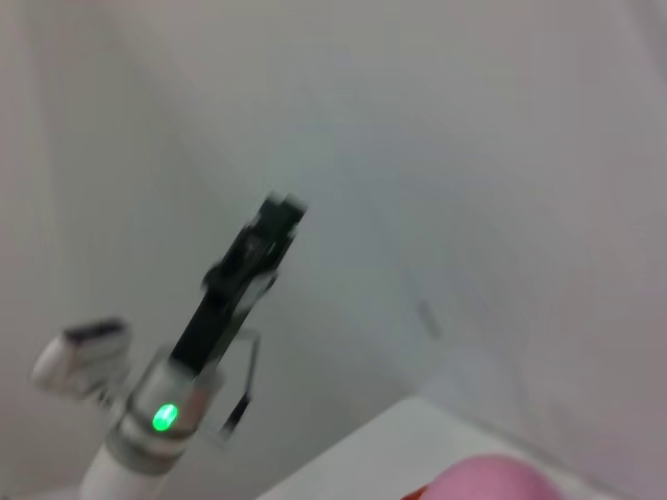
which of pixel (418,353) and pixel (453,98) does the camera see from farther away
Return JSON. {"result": "pixel (418,353)"}
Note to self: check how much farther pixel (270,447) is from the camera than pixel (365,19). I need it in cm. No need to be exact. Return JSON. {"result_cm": 42}
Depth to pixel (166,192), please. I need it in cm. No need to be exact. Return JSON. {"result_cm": 99}
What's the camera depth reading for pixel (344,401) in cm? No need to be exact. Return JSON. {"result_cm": 102}
